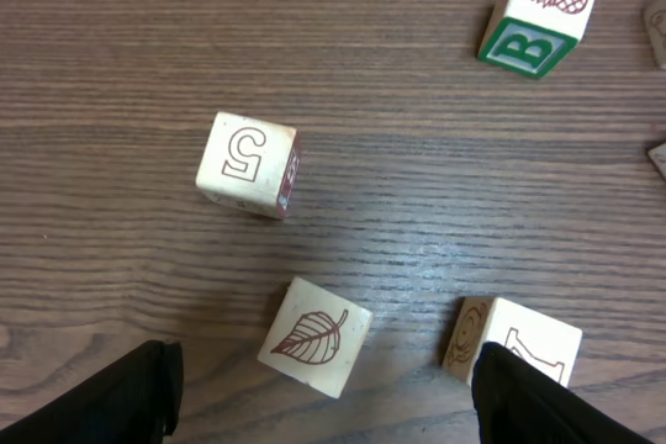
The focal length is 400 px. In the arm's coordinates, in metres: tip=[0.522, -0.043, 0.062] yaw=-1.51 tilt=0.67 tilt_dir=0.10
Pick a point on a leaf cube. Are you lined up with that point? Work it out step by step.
Leaf cube: pixel (315, 336)
Where the gripper would land if lowered vertically: (314, 349)
Gap right in the image ≈ -0.001 m
Gap up in the image ≈ 0.004 m
Image right, in the arm's axes = (cos(yaw), sin(yaw)) = (cos(-1.51), sin(-1.51)) = (0.061, -0.998)
Image up, in the arm's axes = (-sin(yaw), cos(yaw)) = (0.998, 0.061)
Move = gap right × image right + gap up × image up = -0.001 × (0.061, -0.998) + 0.004 × (0.998, 0.061) = (0.004, 0.001) m
New position = tip + move = (0.522, -0.043) + (0.004, 0.001) = (0.526, -0.042) m
Length of the move = √(0.004² + 0.001²) = 0.004 m
Lined up (within 0.02 m)? 0.004 < 0.02, so yes
